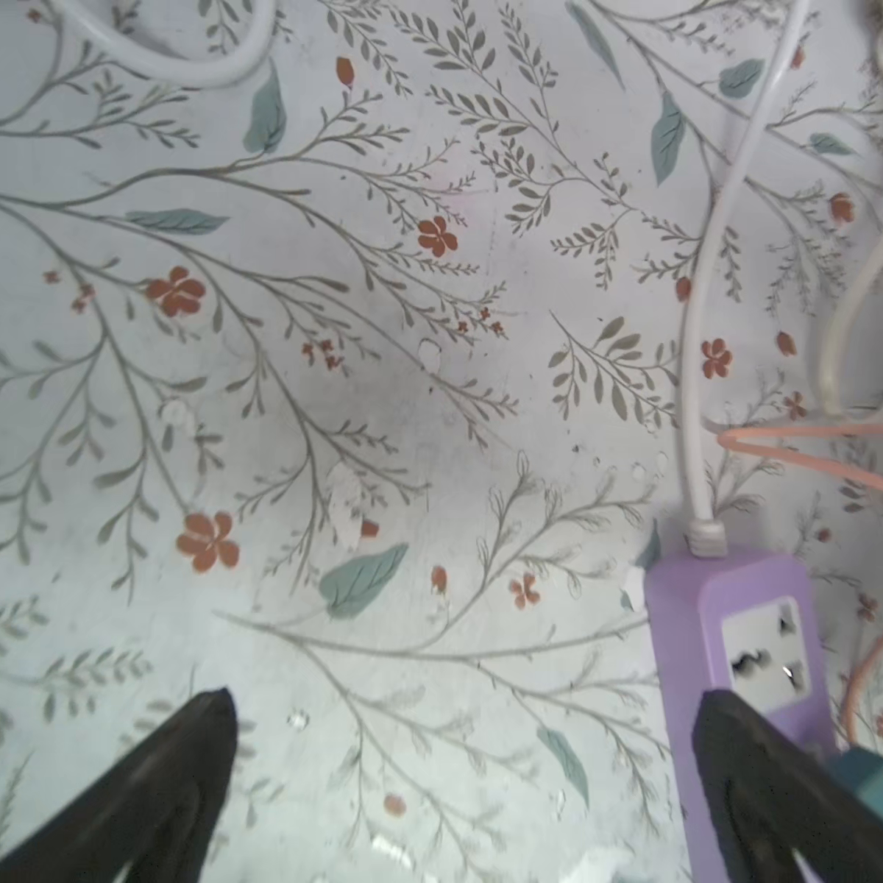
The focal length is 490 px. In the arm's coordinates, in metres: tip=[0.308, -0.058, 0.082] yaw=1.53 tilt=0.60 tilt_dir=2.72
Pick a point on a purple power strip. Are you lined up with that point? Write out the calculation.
Purple power strip: at (744, 593)
Where the gripper would land if lowered vertically: (422, 612)
Offset right in the image ≈ 0.107 m
Offset up in the image ≈ 0.005 m
Image right, in the arm's axes = (cos(yaw), sin(yaw)) = (cos(1.53), sin(1.53)) = (0.041, 0.999)
Image up, in the arm's axes = (-sin(yaw), cos(yaw)) = (-0.999, 0.041)
Move = offset right · image right + offset up · image up = 0.107 · (0.041, 0.999) + 0.005 · (-0.999, 0.041) = (-0.001, 0.107) m
New position = tip + move = (0.308, -0.058) + (-0.001, 0.107) = (0.307, 0.049) m
Distance to move = √((-0.001)² + 0.107²) = 0.107 m
Lined up (within 0.02 m)? 0.107 ≥ 0.02, so no
